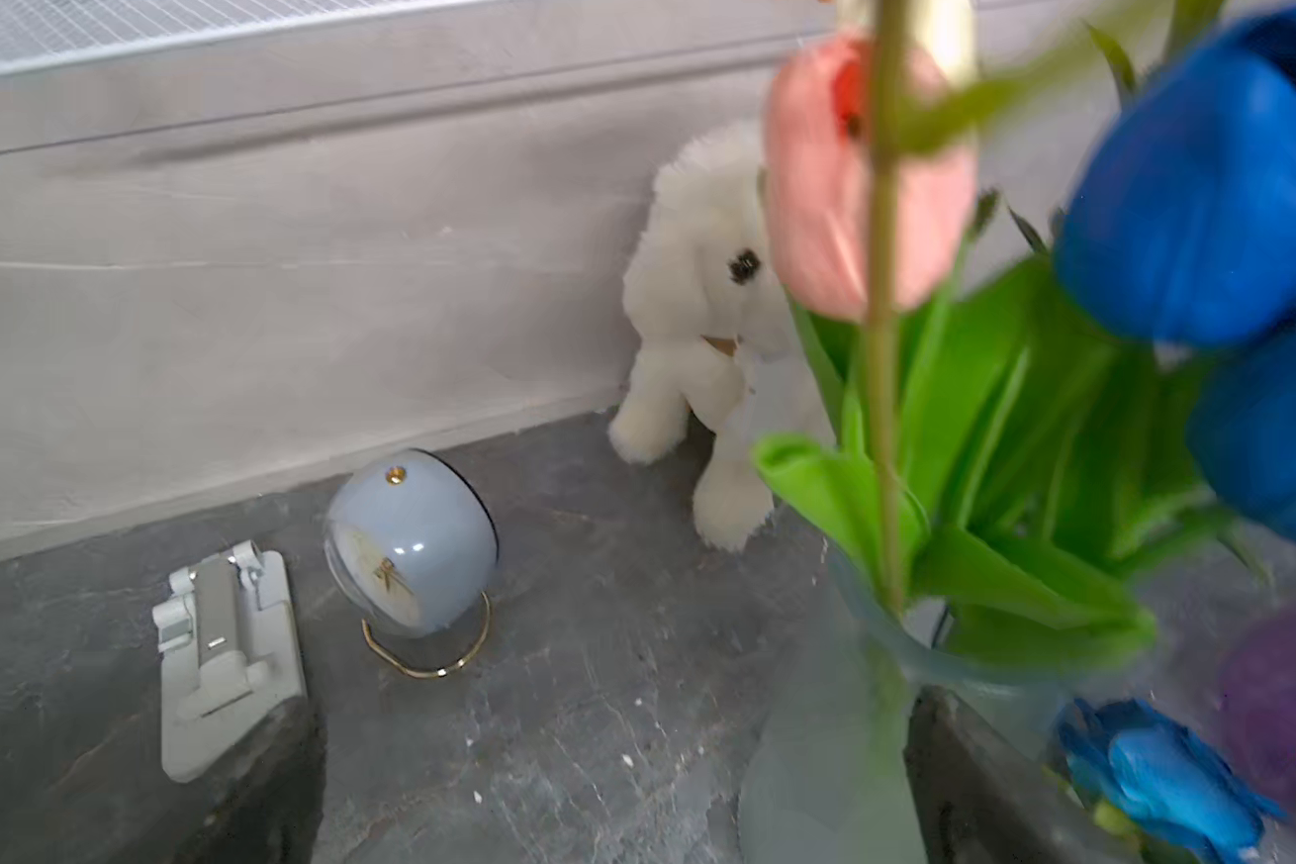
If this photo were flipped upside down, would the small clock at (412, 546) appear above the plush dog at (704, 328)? yes
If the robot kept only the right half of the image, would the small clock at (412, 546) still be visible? no
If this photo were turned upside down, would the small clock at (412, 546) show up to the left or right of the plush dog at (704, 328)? right
